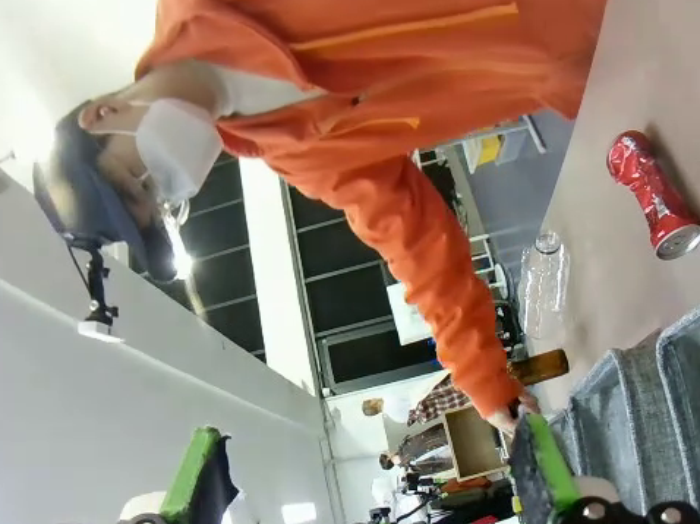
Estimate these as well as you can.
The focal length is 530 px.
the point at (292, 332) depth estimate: 560.7cm
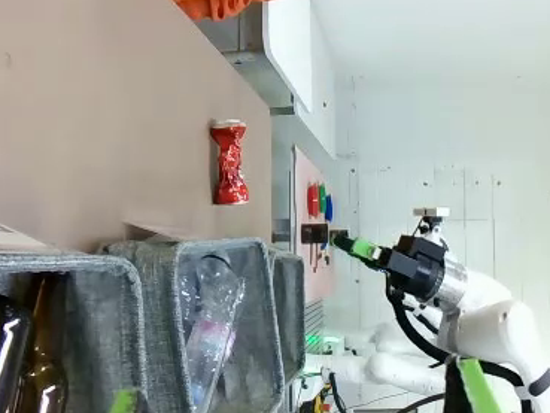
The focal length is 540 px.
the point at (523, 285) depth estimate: 326.1cm
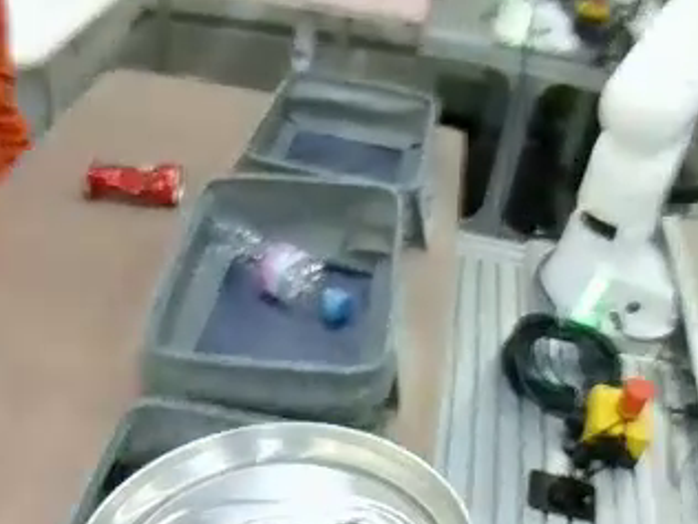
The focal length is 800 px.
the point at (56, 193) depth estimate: 96.4cm
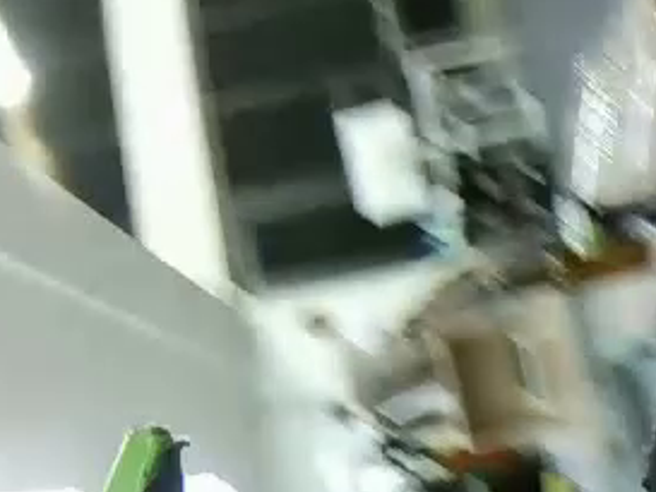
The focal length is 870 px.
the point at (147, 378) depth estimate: 423.5cm
